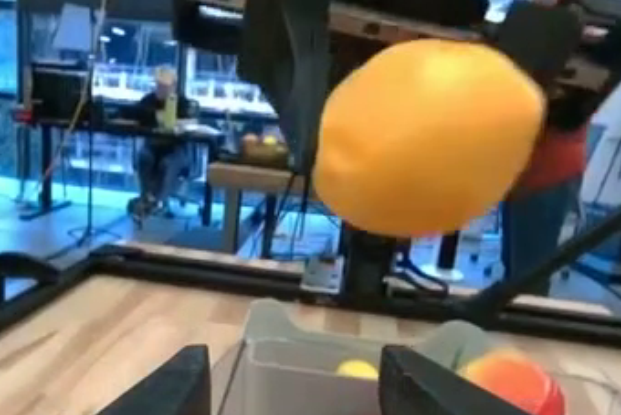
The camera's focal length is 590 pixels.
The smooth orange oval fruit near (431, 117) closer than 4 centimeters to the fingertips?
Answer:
No.
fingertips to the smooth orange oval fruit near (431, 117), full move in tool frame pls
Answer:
4.0 centimeters to the right, 4.1 centimeters up, 6.3 centimeters forward.
